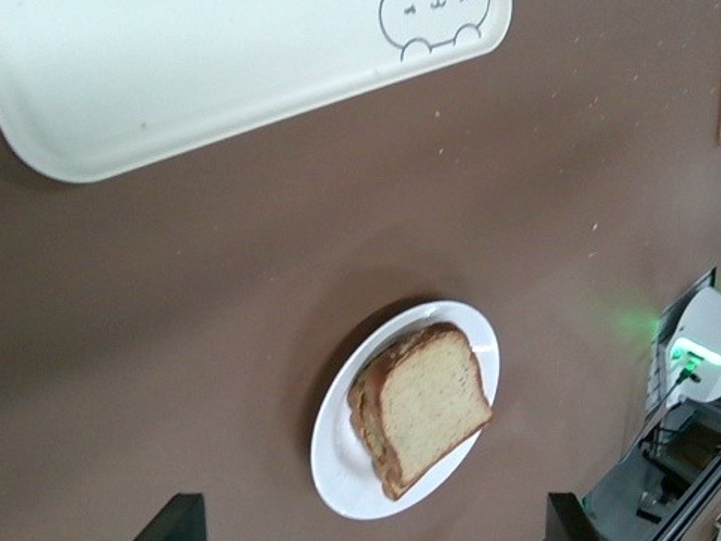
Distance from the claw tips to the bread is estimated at 335 mm.
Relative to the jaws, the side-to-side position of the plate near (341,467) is 57 mm left.
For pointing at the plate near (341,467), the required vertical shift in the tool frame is down.
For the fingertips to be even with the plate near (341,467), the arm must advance 353 mm.
